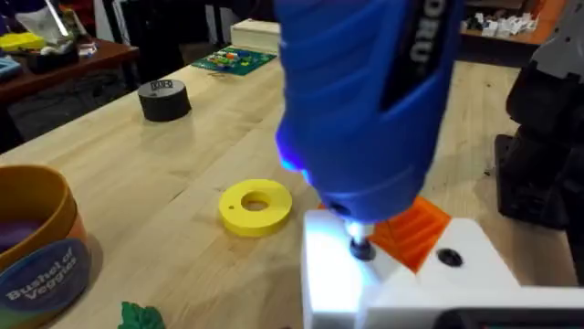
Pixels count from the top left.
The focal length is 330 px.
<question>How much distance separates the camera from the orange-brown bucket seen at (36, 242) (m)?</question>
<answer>0.256</answer>
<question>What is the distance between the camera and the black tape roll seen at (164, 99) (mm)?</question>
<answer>594</answer>
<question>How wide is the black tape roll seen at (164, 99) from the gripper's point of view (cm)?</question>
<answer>8.4</answer>
